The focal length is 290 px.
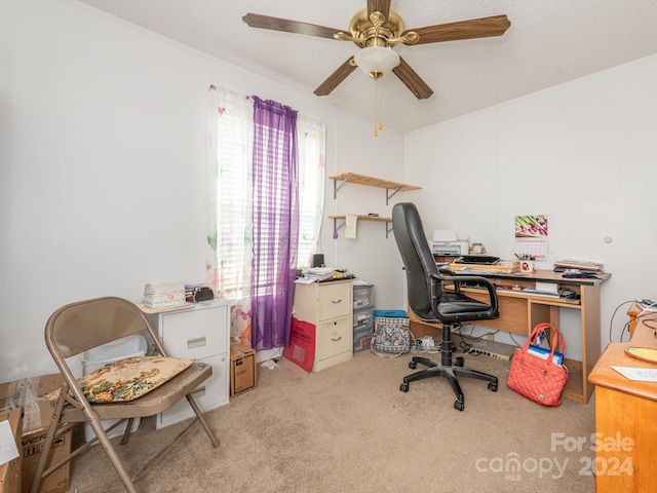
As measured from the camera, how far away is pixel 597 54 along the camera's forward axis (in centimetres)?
217

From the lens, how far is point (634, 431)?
672mm

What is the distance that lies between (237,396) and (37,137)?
1938 mm

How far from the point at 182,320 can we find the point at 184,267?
49cm

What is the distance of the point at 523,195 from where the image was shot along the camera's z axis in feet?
9.22

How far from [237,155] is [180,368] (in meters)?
1.61

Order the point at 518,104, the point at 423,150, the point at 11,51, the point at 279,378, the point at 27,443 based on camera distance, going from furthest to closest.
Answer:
the point at 423,150 → the point at 518,104 → the point at 279,378 → the point at 11,51 → the point at 27,443

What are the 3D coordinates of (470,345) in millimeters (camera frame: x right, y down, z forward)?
(1412, 984, 2922)

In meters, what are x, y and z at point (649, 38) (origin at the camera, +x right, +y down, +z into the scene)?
(2.17, -1.40, 1.99)

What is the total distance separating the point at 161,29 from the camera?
1964 millimetres

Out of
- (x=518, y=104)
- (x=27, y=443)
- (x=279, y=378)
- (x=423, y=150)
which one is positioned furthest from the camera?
(x=423, y=150)

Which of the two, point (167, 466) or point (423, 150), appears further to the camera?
point (423, 150)

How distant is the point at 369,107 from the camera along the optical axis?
120 inches

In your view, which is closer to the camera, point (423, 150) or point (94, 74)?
point (94, 74)

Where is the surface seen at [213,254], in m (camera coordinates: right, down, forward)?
(-0.88, 0.06, 2.24)

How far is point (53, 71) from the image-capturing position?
5.45 feet

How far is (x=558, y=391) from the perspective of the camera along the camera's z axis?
5.98 ft

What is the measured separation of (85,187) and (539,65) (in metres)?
3.31

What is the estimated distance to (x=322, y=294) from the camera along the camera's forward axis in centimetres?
244

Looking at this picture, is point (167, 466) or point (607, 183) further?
point (607, 183)

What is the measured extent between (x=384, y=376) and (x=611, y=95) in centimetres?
287

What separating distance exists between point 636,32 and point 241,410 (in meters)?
3.53

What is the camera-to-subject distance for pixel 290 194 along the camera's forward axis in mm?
2570
